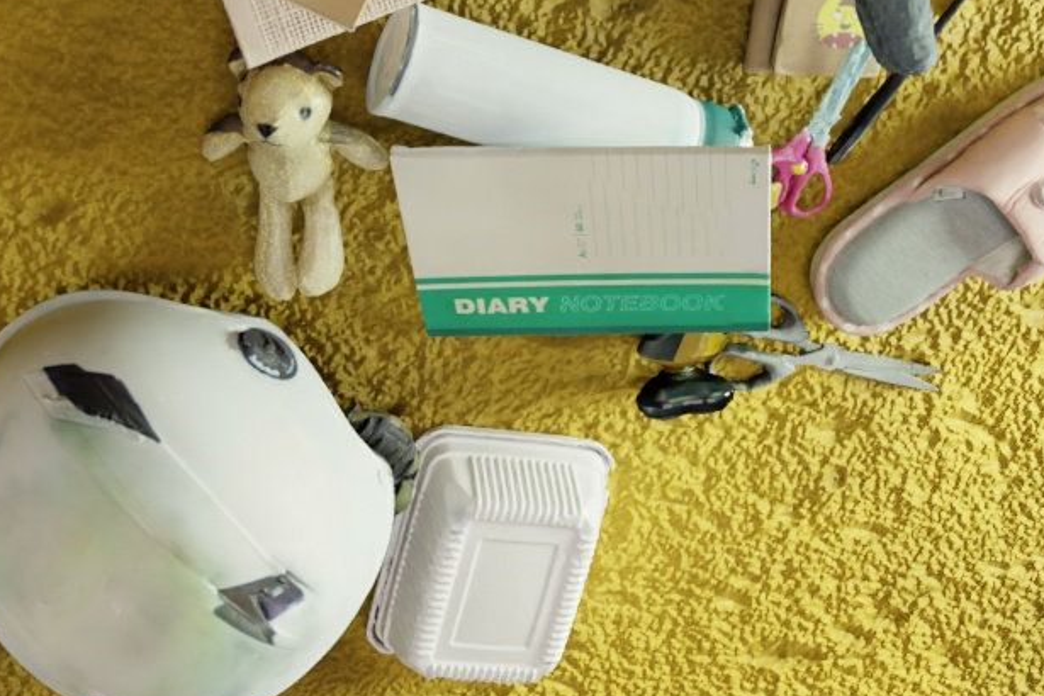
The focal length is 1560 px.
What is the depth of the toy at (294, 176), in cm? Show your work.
Edge pixels: (233, 51), (336, 287)
Physical size ≈ 14.2 cm
Size in pixels = √((336 − 233)² + (287 − 51)²) = 257 px
Depth = focal length × physical size ÷ size in pixels = 1560 × 14.2 ÷ 257 = 86.2 cm
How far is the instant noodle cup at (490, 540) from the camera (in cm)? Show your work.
Edge pixels: (523, 432), (454, 680)
Physical size ≈ 16.5 cm
Size in pixels = √((523 − 454)² + (680 − 432)²) = 257 px
Depth = focal length × physical size ÷ size in pixels = 1560 × 16.5 ÷ 257 = 100.2 cm
